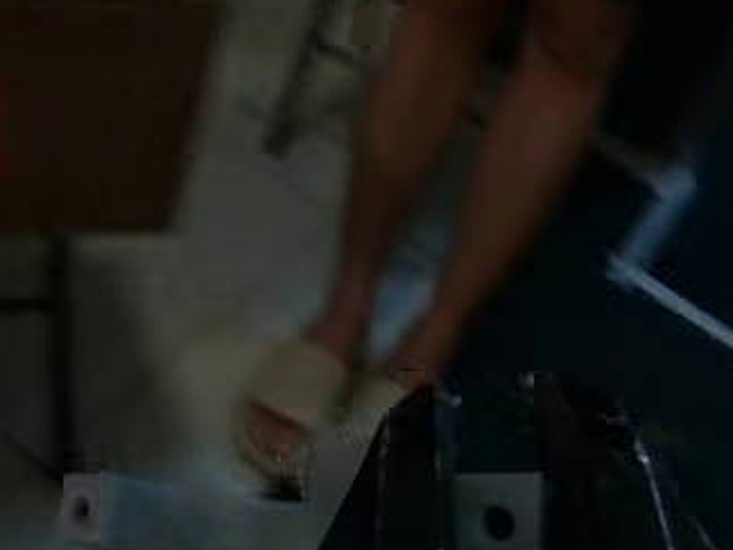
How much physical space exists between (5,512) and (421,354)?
1.495ft

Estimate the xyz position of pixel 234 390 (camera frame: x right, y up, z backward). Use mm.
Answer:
(-151, -133, -1074)

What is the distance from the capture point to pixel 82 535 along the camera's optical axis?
0.110 m

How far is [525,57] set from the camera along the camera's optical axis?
0.962 metres

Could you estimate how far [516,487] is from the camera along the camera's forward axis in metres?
0.098

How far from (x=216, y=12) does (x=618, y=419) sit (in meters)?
0.487

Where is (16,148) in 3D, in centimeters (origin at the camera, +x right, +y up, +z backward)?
(-20.5, 7.5, -54.7)

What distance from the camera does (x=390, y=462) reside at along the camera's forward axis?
0.092 metres

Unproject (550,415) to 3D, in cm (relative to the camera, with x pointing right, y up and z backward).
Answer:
(2.0, -1.5, -10.0)

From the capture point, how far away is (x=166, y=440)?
3.257 feet

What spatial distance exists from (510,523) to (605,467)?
14 millimetres

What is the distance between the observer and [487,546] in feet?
0.308

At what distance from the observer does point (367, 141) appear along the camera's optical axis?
98.9 centimetres

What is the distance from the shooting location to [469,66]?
0.975 metres

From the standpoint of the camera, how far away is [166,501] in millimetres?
116
